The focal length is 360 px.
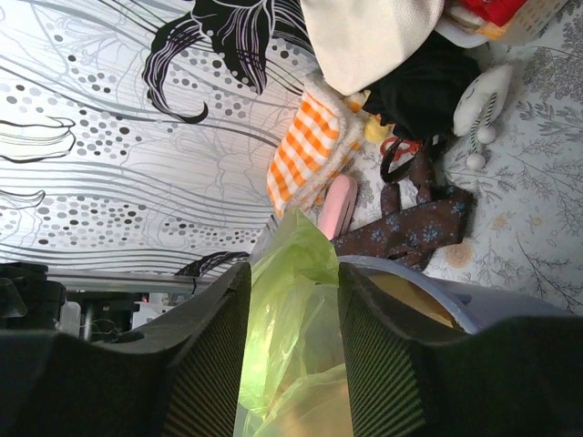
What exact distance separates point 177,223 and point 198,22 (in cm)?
43.3

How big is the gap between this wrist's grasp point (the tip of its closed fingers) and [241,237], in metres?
0.80

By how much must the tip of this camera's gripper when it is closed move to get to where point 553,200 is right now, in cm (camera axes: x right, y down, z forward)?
(29.4, -4.4, 24.5)

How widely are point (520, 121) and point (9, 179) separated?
812mm

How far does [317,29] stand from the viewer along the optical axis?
1.929 ft

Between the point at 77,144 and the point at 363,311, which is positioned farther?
the point at 77,144

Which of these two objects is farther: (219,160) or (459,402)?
(219,160)

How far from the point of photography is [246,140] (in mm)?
761

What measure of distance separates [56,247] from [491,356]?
882mm

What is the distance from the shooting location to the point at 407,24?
0.41 m

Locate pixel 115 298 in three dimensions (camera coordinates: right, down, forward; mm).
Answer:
(-262, 110, 518)

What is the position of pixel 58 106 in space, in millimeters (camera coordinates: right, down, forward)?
(-388, -193, 580)

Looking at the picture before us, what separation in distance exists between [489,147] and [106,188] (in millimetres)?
680

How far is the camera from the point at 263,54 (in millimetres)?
657

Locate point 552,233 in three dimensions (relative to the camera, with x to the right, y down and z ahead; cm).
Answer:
(29.0, 1.1, 39.1)

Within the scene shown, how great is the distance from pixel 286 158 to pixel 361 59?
0.836 feet

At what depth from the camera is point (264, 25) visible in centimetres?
62.5

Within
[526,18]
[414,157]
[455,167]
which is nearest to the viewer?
[526,18]

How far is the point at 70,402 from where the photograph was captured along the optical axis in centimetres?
3.6

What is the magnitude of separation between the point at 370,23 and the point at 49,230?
0.71m

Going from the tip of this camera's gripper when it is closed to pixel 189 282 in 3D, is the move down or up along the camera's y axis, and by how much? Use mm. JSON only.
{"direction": "down", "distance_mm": 142}

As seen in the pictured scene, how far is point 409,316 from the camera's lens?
8.6 cm

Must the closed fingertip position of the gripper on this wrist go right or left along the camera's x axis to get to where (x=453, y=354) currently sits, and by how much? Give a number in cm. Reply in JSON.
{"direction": "right", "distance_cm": 2.0}

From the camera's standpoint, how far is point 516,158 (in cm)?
43.4

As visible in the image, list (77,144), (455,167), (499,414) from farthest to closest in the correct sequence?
(77,144), (455,167), (499,414)

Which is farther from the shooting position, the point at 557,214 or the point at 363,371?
the point at 557,214

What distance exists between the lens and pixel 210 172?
77.8 centimetres
